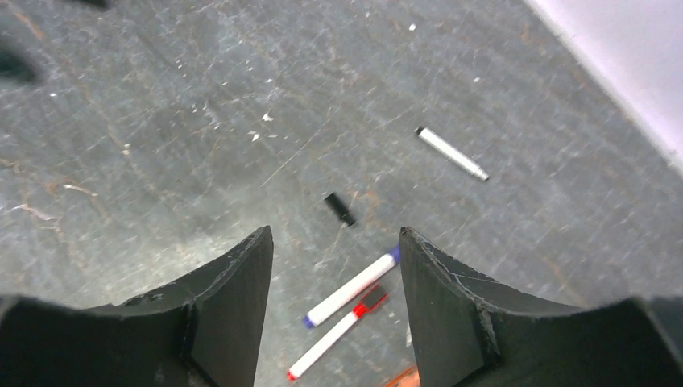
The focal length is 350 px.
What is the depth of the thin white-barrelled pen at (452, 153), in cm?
34.6
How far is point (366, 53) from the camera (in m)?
0.391
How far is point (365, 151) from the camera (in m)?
0.351
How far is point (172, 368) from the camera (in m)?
0.062
